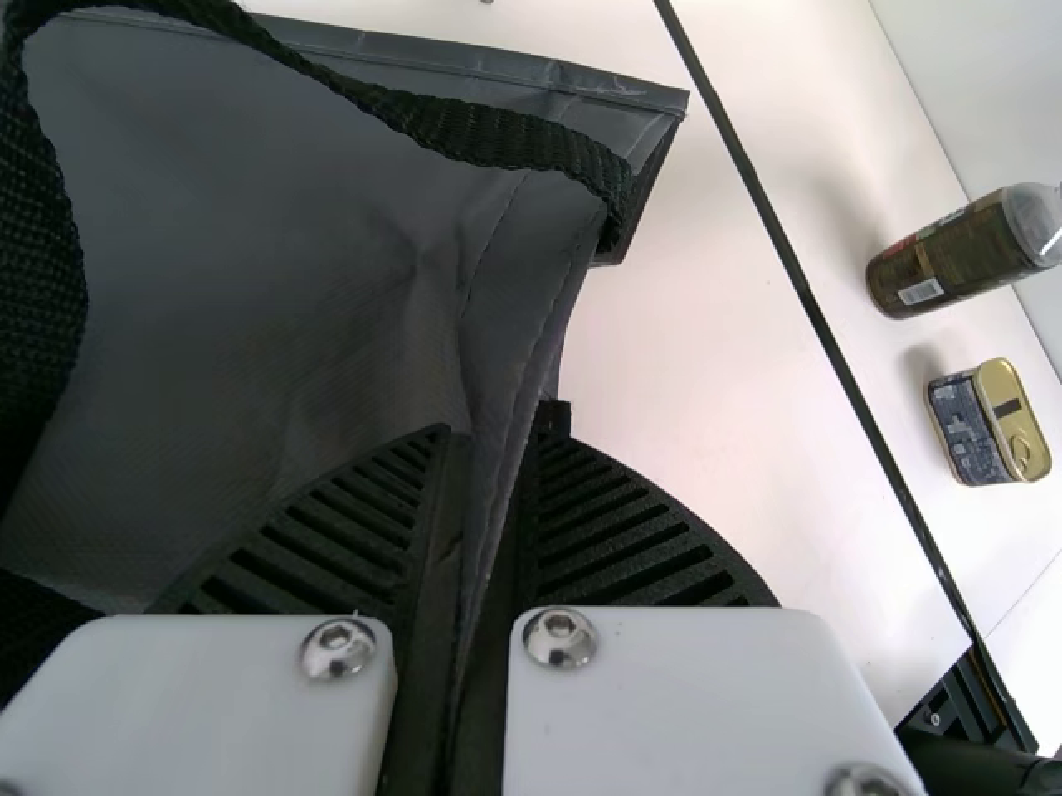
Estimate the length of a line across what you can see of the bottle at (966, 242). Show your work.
Real size ≈ 6.1 cm
Endpoints: (955, 212), (983, 290)
Size in the image = √((983 - 955)² + (290 - 212)²) = 83 px
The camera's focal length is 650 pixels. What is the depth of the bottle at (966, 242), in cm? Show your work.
Depth = focal length · real size / size in the image = 650 · 6.1 / 83 = 47.8 cm
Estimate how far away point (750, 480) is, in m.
0.437
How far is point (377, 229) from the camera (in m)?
0.276
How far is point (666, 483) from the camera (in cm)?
40.7
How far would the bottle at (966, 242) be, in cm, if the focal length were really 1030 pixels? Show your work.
Depth = focal length · real size / size in the image = 1030 · 6.1 / 83 = 75.7 cm
